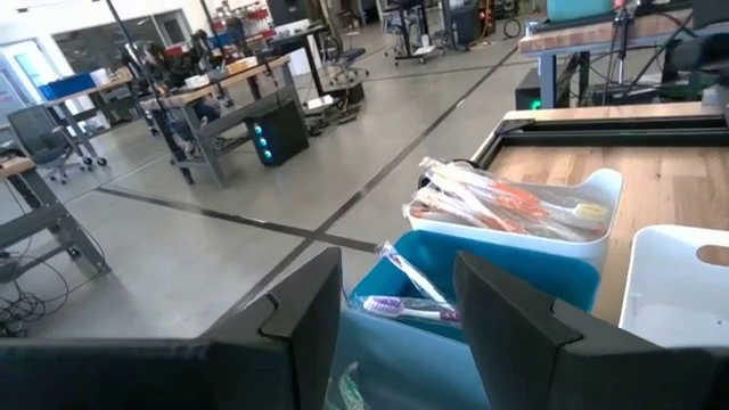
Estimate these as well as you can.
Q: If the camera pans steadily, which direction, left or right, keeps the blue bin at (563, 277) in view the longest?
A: right
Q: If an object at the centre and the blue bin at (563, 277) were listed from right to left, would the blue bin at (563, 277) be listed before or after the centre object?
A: before
